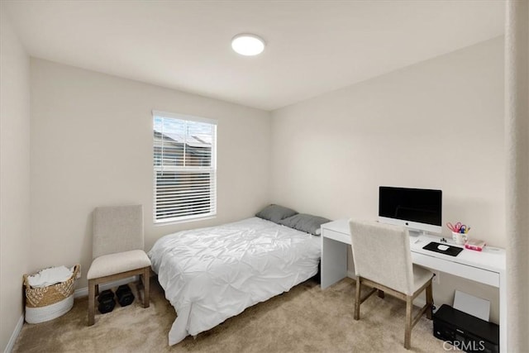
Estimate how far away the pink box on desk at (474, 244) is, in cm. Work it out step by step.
Edges: (464, 243), (485, 247)
True size: about 17.3 cm
Size in pixels = sqrt((485 - 464)^2 + (247 - 243)^2) = 21 px
Focal length: about 230 px
Distance from the camera = focal length * true size / size in pixels = 230 * 17.3 / 21 = 189.5 cm
